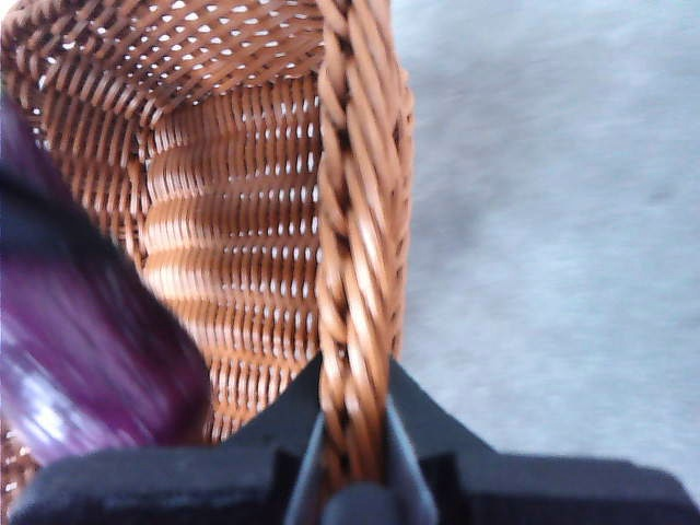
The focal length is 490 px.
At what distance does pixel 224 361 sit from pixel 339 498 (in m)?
0.146

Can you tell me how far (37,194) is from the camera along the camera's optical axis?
5.53 inches

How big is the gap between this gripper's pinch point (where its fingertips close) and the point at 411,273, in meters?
0.148

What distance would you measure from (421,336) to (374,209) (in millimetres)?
180

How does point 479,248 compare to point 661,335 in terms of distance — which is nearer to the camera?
point 661,335

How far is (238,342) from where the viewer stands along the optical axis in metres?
0.214

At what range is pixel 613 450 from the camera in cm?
21.2

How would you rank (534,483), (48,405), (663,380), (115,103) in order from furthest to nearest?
(115,103)
(663,380)
(48,405)
(534,483)

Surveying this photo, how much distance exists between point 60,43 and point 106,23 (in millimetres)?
27

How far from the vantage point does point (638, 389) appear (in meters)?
0.212

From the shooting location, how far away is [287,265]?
20.5 centimetres

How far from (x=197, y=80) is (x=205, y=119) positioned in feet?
0.061

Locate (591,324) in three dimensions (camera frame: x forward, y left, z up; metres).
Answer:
(0.225, -0.106, -0.029)

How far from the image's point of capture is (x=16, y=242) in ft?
0.427

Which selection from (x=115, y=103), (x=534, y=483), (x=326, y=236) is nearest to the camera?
(x=534, y=483)

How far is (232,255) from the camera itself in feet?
0.731

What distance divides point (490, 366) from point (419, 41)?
196mm

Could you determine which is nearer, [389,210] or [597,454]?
[389,210]

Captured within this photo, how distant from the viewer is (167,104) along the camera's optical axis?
0.826 feet

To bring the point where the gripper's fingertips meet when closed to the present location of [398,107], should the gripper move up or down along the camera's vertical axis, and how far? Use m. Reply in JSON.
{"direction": "up", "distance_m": 0.060}

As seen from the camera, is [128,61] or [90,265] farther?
[128,61]

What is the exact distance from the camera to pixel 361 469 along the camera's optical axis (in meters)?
0.095

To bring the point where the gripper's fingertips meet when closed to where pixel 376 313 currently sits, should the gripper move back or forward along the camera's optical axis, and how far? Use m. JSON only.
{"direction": "back", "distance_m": 0.037}

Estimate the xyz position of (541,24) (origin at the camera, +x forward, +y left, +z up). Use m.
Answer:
(0.261, -0.096, 0.125)

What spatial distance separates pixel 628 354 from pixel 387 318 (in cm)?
16.3

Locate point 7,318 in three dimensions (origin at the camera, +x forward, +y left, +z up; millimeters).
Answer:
(126, 89, -15)

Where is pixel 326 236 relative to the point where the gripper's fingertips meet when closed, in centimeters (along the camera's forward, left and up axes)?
(-3.5, 0.6, 3.1)
